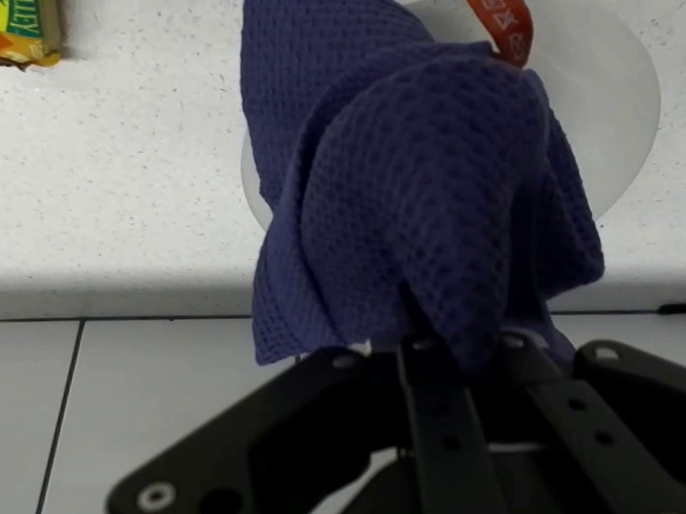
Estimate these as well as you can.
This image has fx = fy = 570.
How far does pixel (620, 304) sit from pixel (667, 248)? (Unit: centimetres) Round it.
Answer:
The distance of pixel (667, 248) from pixel (620, 304) is about 9 cm.
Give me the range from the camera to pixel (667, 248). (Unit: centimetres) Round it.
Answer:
From the lens, pixel (667, 248) is about 50 cm away.
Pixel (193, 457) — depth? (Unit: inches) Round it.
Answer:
The distance between the lens and pixel (193, 457) is 4 in.
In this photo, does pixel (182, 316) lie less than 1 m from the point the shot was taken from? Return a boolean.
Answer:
True
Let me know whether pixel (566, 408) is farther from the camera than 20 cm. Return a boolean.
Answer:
False
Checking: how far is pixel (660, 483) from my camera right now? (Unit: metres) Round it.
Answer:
Along the camera's viewing axis, pixel (660, 483) is 0.08 m out.
